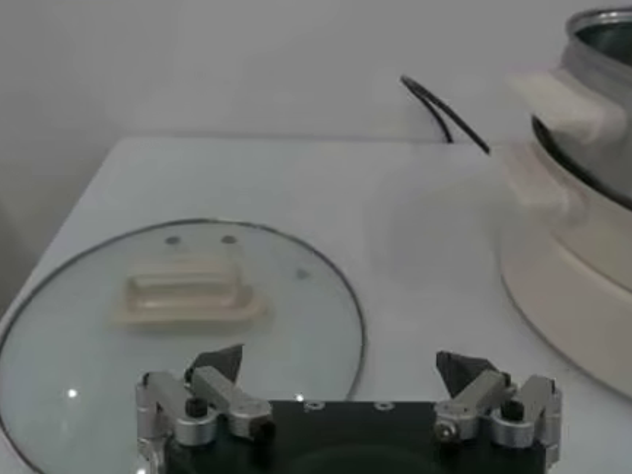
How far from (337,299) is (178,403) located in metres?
0.272

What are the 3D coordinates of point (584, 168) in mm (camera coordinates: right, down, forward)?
(183, -47, 327)

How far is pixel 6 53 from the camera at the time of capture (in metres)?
0.582

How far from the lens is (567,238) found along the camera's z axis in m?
0.351

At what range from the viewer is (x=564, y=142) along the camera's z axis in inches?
13.50

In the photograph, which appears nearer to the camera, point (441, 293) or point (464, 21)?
point (441, 293)

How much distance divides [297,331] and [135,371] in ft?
0.411

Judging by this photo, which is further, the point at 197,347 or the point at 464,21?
the point at 464,21

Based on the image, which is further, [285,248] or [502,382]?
[285,248]

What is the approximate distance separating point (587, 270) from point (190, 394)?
300 millimetres

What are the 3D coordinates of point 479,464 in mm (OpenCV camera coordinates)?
(47, 65, 136)

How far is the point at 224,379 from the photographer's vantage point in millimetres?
173

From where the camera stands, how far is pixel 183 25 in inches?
22.52

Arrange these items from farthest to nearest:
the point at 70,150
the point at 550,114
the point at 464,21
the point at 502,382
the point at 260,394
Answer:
the point at 70,150, the point at 464,21, the point at 260,394, the point at 550,114, the point at 502,382

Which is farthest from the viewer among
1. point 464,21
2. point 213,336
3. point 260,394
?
point 464,21

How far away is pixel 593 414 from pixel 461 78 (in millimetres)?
433

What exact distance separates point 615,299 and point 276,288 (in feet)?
0.853

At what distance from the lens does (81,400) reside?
0.327 meters

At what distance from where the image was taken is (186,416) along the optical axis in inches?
5.80

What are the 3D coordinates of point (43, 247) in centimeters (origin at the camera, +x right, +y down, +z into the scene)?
(-43.3, 1.6, 75.5)

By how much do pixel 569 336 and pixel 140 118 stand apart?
21.96 inches

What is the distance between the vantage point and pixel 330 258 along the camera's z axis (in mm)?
471

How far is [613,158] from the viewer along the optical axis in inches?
11.91
